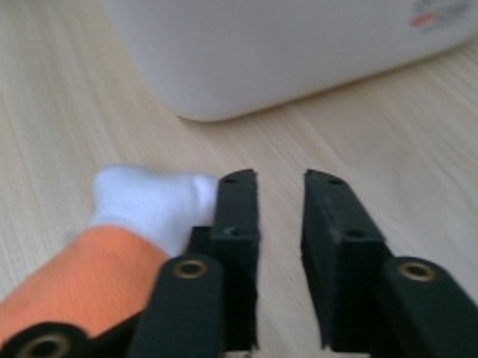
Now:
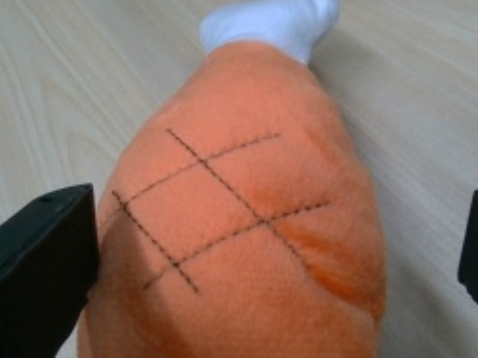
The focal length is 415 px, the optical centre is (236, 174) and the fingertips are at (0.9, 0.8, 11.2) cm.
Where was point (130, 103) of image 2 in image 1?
[22, 226]
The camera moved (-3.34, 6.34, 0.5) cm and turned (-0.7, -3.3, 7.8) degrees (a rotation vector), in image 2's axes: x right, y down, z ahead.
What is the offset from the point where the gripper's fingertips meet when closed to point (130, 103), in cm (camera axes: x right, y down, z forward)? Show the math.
Same point in image 1: (22, 226)
Lens distortion: small
Corrected for the turn = (22, 226) rotated by (0.7, 3.3, -7.8) degrees = (60, 246)
Shift in y = 246 - 103 = 143 px
Pixels from centre = 246 - 174 = 72 px
Depth = (focal length × move down - pixels from centre × move ahead) / shift = (415 × 6.34 - 72 × 0.5) / 143 = (2631.1 - 36) / 143 = 2595.1 / 143 = 18.1 cm
Right of the camera = (x - centre x) × depth / focal length = (130 - 236) × 18.1 / 415 = -4.6 cm
Down from the camera = (y - centre y) × depth / focal length = (103 - 174) × 18.1 / 415 = -3.1 cm
From the fingertips = (right, down, depth) - fingertips = (-4.6, -3.1, 18.1) - (0.9, 0.8, 11.2) = (-5.5, -3.9, 6.9) cm
Between the fingers? no
